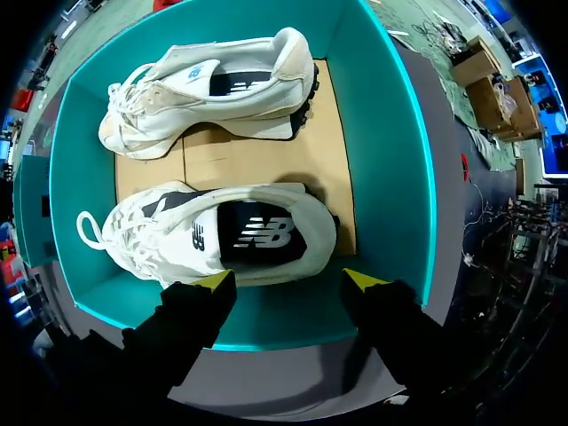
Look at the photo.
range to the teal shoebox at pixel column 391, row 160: 5.3 in
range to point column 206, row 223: 5.0 in
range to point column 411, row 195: 4.5 in
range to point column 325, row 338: 3.8 in
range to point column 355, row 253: 9.2 in
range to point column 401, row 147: 4.6 in
